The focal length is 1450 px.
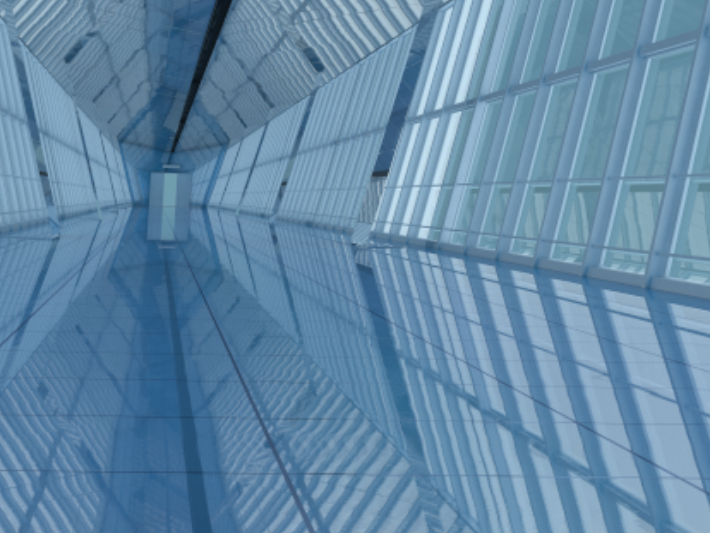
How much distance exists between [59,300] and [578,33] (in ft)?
84.3

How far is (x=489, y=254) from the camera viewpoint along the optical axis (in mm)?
20252

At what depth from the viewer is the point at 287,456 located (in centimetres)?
433

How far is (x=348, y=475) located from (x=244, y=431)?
744 millimetres

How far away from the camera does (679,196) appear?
13.7 meters

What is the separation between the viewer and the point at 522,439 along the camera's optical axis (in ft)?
15.7

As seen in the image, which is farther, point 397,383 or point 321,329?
point 321,329

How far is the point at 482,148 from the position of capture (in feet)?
124

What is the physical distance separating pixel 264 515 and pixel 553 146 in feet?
98.8

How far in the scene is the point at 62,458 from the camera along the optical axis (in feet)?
13.8

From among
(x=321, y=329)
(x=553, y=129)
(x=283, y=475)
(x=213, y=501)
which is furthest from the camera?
(x=553, y=129)

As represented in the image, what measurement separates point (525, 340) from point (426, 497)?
4367mm

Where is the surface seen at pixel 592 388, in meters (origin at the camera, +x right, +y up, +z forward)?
(0.90, -0.42, 6.12)

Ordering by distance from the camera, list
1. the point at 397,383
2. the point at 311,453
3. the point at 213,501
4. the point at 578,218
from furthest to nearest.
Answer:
the point at 578,218 > the point at 397,383 > the point at 311,453 > the point at 213,501

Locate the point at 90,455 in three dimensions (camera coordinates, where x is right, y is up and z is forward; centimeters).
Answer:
(-69, -45, 426)

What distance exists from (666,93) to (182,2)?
11750 mm

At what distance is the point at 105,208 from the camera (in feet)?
201

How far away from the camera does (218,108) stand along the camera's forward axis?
56.0 m

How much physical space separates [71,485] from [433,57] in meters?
20.6

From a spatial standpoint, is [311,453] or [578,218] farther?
[578,218]

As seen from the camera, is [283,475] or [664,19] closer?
[283,475]

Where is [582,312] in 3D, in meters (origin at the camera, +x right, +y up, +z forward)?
(1.48, -0.26, 10.34)

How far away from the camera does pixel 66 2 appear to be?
27.9m
